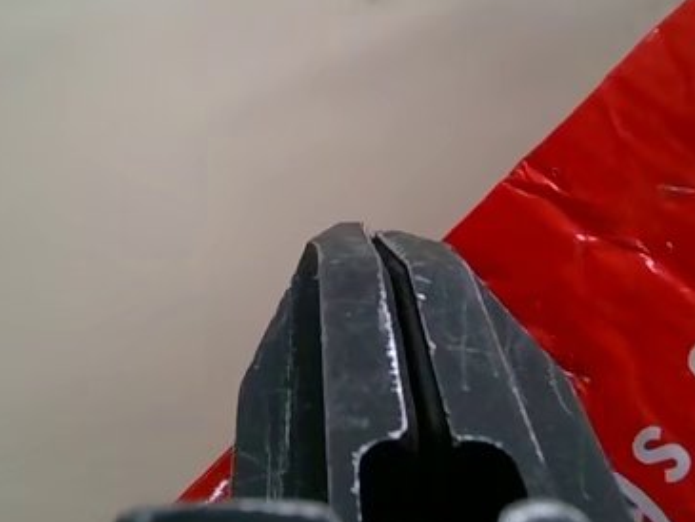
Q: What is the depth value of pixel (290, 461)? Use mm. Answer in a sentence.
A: From where the picture was taken, pixel (290, 461) is about 64 mm away.
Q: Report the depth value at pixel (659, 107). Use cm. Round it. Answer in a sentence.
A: From the lens, pixel (659, 107) is about 12 cm away.
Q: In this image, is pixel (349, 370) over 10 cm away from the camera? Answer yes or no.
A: No
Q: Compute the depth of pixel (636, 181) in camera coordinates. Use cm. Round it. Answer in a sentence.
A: The estimated depth of pixel (636, 181) from the camera is 12 cm.
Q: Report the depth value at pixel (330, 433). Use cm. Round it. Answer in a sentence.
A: Measured from the camera, pixel (330, 433) is 6 cm away.
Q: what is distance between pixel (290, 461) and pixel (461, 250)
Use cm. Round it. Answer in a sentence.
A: The distance from pixel (290, 461) to pixel (461, 250) is 6 cm.
